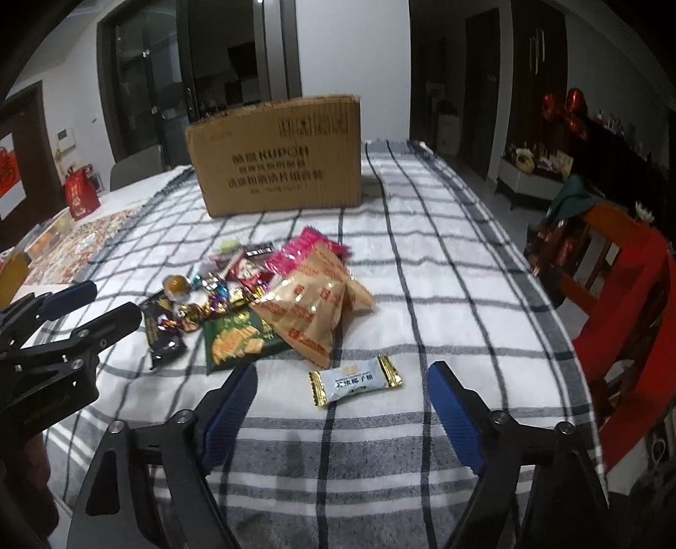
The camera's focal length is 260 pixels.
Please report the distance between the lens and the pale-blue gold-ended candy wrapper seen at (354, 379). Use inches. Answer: 6.5 inches
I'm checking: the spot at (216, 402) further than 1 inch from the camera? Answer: yes
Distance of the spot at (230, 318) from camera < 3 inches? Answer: no
